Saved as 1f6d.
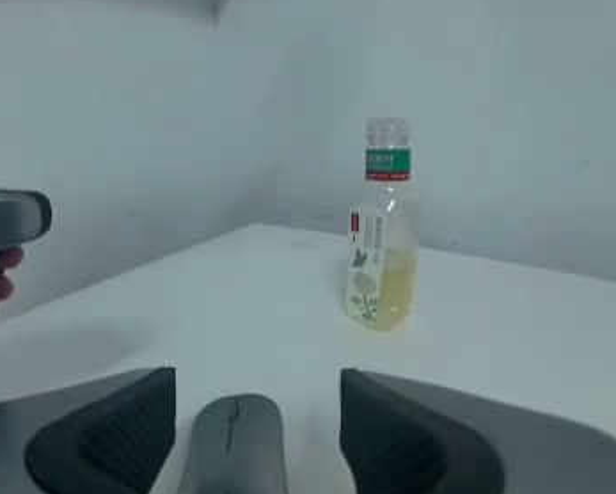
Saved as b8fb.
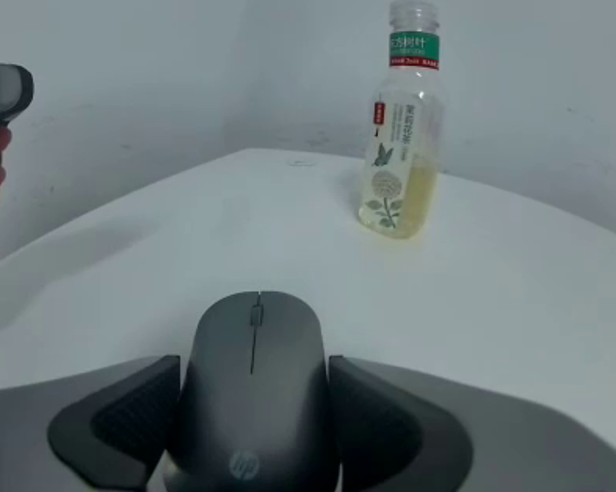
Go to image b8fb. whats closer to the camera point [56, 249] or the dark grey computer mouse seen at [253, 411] the dark grey computer mouse seen at [253, 411]
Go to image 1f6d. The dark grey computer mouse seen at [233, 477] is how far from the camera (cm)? 10.6 centimeters
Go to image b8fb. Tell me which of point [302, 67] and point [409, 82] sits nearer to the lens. point [409, 82]
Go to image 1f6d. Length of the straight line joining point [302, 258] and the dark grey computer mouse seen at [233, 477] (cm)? 37.8 centimeters
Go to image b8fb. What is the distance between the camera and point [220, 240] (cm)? 22.6 centimeters
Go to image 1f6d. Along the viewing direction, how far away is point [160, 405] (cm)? 7.4 centimeters
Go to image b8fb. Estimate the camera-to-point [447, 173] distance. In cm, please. 54.4 centimeters
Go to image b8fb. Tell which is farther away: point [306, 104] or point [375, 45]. point [306, 104]
